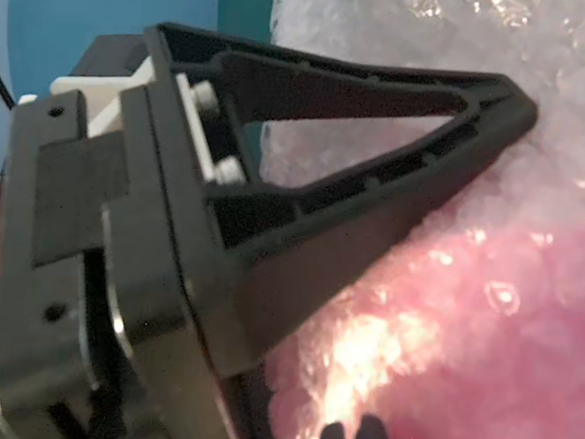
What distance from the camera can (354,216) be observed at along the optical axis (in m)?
0.10

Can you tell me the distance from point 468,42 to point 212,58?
6.0cm

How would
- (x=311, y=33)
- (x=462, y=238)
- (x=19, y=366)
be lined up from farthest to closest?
(x=311, y=33), (x=462, y=238), (x=19, y=366)

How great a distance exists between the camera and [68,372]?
0.08 m

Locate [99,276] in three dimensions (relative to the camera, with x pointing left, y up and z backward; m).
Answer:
(0.029, -0.007, -0.096)

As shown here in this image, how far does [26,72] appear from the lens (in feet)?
1.94

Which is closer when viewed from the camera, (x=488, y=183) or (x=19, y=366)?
(x=19, y=366)

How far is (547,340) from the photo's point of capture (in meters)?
0.10

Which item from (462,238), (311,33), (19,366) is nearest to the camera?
(19,366)

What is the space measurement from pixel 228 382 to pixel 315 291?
1.9 centimetres

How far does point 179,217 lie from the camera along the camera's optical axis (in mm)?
90

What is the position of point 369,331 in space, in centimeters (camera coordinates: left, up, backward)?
(-1.4, -1.8, -10.8)

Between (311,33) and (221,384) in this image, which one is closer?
(221,384)

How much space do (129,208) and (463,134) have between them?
63 mm

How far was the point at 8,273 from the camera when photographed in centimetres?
9.4

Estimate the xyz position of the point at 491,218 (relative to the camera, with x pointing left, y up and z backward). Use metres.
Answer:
(-0.036, 0.001, -0.106)

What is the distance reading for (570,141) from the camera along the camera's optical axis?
10.8cm

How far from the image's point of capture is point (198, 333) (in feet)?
0.28

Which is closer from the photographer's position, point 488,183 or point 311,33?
point 488,183

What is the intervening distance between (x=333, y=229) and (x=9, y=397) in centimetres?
4.9

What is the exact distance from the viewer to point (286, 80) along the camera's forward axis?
13.0cm

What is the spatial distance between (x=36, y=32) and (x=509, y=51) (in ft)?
1.88

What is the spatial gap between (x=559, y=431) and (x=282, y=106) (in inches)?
3.20
